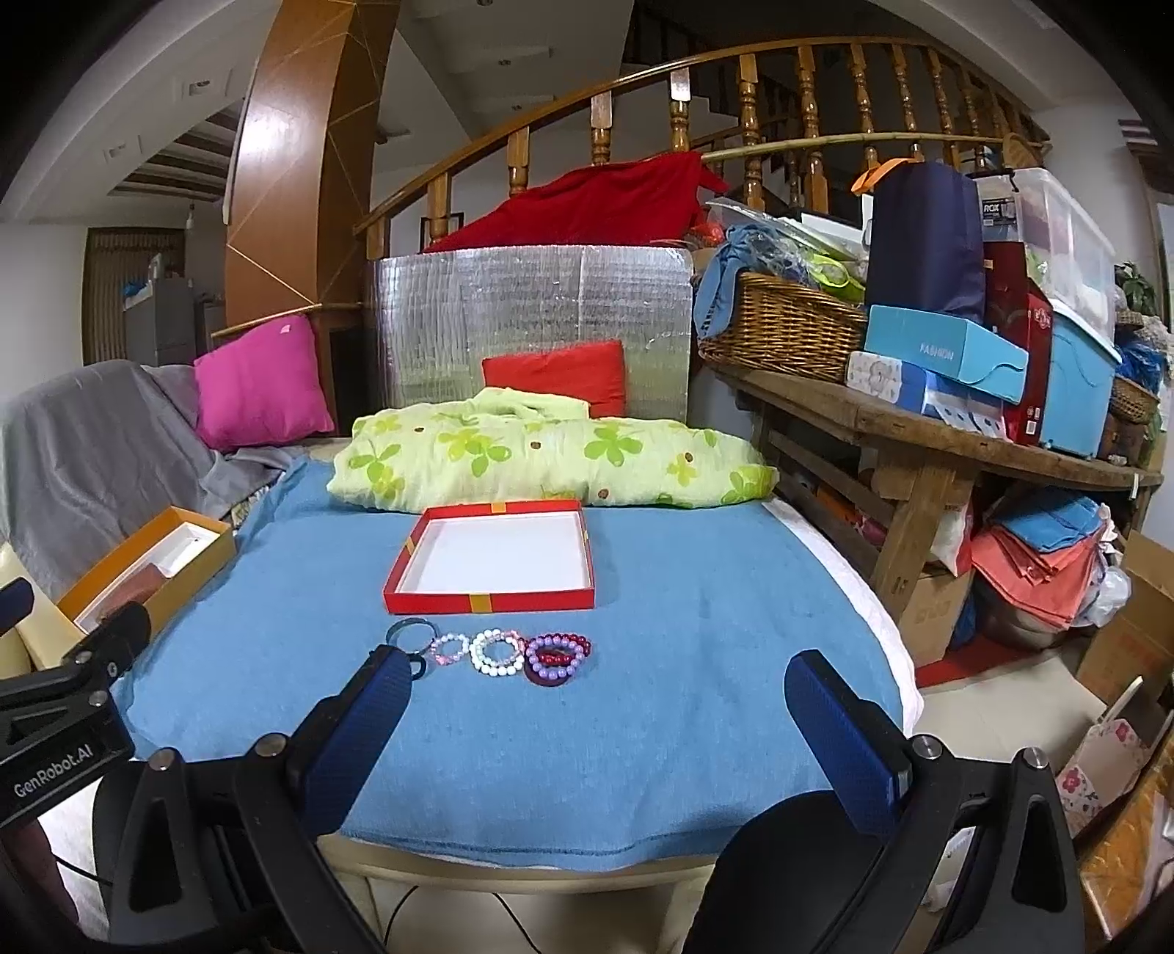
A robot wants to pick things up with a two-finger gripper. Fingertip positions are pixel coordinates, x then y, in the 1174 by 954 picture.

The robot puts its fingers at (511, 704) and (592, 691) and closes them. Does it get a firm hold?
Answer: No

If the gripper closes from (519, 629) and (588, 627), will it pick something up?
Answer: No

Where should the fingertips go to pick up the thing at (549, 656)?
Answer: [[519, 661], [591, 658]]

